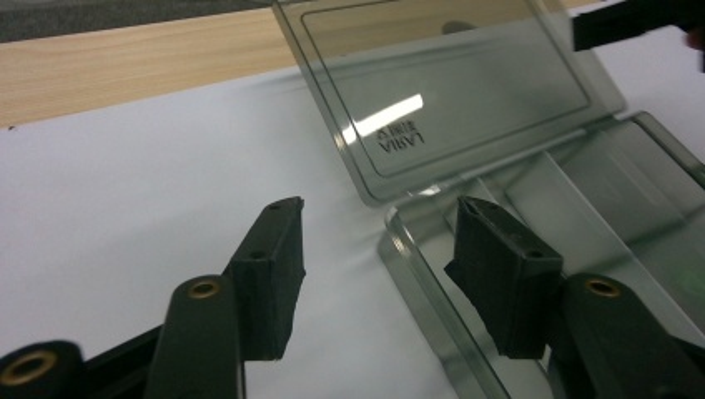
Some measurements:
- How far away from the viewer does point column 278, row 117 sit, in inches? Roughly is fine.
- Roughly 9 inches.
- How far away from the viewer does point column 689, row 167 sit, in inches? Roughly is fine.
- Roughly 8 inches.
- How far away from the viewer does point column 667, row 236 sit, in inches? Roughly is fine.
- Roughly 8 inches.
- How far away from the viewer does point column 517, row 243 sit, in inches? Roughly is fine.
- Roughly 3 inches.
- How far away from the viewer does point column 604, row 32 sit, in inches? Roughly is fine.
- Roughly 9 inches.
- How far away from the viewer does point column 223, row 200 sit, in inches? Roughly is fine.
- Roughly 7 inches.
